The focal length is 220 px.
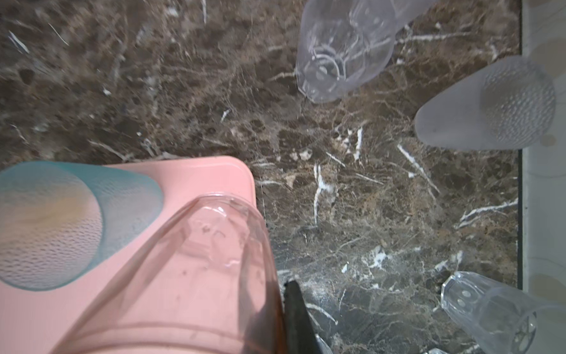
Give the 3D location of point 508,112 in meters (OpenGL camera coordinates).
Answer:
(0.206, 0.056, -0.197)

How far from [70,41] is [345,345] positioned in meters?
0.48

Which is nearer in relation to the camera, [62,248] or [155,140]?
[62,248]

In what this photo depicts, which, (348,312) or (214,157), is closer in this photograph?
(214,157)

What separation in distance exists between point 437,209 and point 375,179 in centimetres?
9.6

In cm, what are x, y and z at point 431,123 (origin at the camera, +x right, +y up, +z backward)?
(17.4, 5.9, -25.1)

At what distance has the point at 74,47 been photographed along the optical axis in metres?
0.24

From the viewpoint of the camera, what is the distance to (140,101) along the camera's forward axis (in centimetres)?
25.0

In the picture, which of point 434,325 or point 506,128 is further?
point 434,325

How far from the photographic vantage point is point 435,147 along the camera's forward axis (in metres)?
0.29

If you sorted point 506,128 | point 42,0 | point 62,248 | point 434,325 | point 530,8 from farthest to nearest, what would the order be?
point 530,8 > point 434,325 > point 42,0 > point 506,128 > point 62,248

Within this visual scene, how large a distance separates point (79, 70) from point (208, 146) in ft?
0.54

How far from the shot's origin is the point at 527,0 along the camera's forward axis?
0.32 m

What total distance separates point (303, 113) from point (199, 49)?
0.14 m

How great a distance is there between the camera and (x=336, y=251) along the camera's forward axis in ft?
0.92

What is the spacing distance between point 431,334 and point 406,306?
0.05 meters

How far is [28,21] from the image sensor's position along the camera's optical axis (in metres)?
0.23

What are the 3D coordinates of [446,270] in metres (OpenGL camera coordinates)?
(0.223, -0.120, -0.298)

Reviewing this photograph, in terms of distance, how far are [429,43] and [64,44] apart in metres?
0.45

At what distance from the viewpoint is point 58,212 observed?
0.13 m

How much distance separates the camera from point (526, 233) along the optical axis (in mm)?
346

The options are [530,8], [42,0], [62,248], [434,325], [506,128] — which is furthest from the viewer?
[530,8]

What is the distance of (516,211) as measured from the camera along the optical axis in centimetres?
30.5
